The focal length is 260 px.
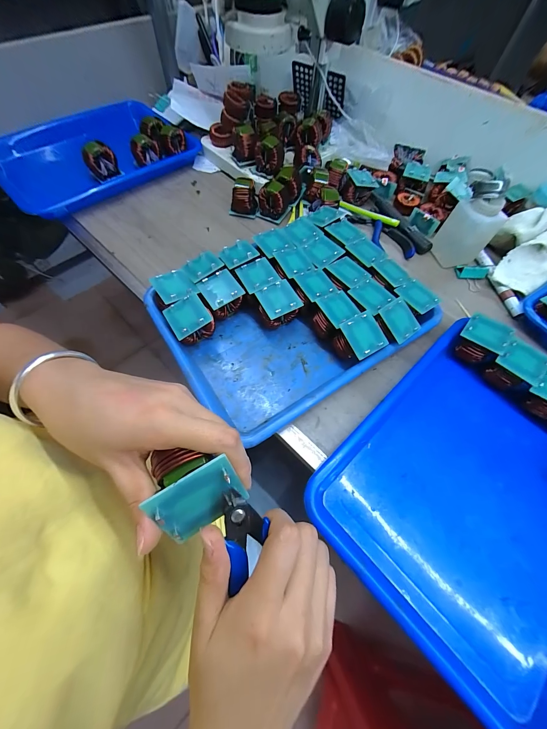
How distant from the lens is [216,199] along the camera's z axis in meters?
0.489

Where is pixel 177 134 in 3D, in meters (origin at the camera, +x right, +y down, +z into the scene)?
(-0.181, -0.432, 0.495)

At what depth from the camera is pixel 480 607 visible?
0.230 metres

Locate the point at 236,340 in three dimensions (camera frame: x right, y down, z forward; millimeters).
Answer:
(-48, -32, 347)

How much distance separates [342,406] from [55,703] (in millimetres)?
289

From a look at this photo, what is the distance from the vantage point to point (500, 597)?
23.5cm

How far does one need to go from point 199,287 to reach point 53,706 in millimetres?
329

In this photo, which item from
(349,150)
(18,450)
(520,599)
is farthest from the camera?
(349,150)

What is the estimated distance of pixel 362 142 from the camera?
0.540m

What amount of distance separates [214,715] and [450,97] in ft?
2.629

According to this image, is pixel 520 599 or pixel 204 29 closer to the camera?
pixel 520 599

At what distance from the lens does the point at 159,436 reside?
5.52 inches

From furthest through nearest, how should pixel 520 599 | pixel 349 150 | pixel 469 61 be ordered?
pixel 469 61, pixel 349 150, pixel 520 599

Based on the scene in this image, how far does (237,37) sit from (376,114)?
0.310 metres

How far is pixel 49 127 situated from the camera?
0.533 metres

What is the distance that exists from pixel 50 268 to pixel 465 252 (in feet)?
5.341

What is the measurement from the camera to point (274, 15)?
14.32 inches

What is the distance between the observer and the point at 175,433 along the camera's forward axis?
0.140 metres

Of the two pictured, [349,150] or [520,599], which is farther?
[349,150]

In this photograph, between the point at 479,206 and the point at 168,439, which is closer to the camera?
the point at 168,439

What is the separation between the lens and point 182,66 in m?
0.610

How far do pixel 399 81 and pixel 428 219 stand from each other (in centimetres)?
26.5

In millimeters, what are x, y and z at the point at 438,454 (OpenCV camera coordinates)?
(184, 100, 294)
